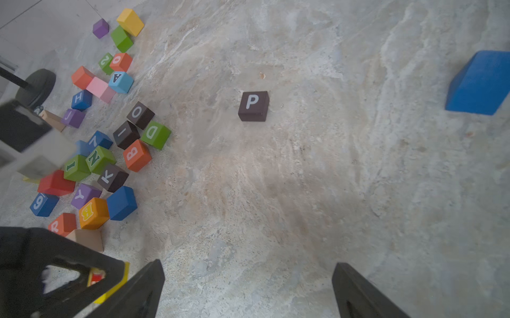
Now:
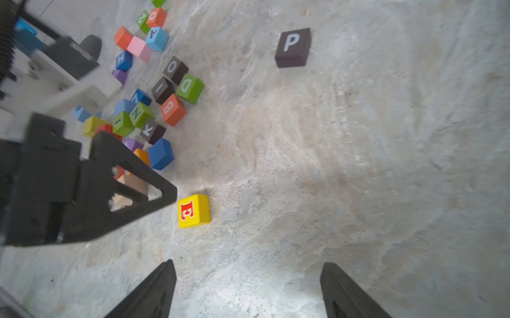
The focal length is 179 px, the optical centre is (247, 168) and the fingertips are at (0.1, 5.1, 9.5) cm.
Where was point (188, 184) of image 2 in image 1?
[153, 236]
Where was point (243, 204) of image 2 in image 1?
[213, 256]
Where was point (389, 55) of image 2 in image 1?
[331, 119]
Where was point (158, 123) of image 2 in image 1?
[119, 168]
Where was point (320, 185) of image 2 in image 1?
[285, 233]
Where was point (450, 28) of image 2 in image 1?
[371, 102]
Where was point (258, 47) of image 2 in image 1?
[223, 101]
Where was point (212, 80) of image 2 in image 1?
[179, 127]
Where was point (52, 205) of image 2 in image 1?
out of view
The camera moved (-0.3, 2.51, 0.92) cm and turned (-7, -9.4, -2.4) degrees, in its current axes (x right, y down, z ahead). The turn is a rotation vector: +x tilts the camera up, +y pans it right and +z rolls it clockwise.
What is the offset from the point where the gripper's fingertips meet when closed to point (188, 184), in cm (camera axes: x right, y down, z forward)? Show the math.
Match in image 1: (153, 236)
Lens distortion: small, but non-square pixels can throw off triangulation
Estimated depth ≈ 22.7 cm
Right of the camera = (x - centre x) * depth / focal length = (188 - 247) * 22.7 / 179 = -7.5 cm
Down from the camera = (y - centre y) * depth / focal length = (184 - 168) * 22.7 / 179 = 2.0 cm
Offset = (right, down, depth) - fingertips = (-7.5, 2.0, 22.7) - (0.1, 5.1, 9.5) = (-7.6, -3.1, 13.2) cm
Between the fingers? no
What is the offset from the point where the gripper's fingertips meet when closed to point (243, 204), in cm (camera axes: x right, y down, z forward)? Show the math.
Match in image 1: (213, 256)
Lens distortion: small, but non-square pixels can throw off triangulation
Estimated depth ≈ 18.7 cm
Right of the camera ≈ -0.4 cm
Down from the camera ≈ 3.6 cm
Offset = (right, down, depth) - fingertips = (-0.4, 3.6, 18.7) - (0.1, 5.1, 9.5) = (-0.5, -1.5, 9.2) cm
Between the fingers? no
